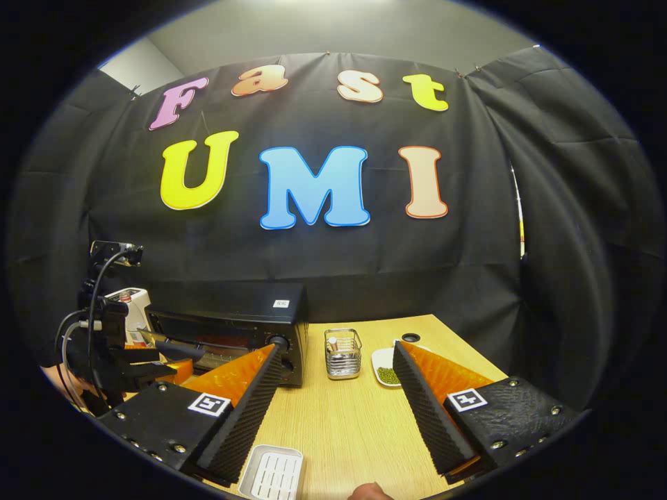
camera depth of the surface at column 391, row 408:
284 mm
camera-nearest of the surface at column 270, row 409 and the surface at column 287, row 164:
the surface at column 270, row 409
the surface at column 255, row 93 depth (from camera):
608 mm
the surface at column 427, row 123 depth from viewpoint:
646 mm
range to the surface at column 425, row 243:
670 mm
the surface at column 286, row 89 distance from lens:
613 mm
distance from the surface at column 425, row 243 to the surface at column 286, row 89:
812 mm
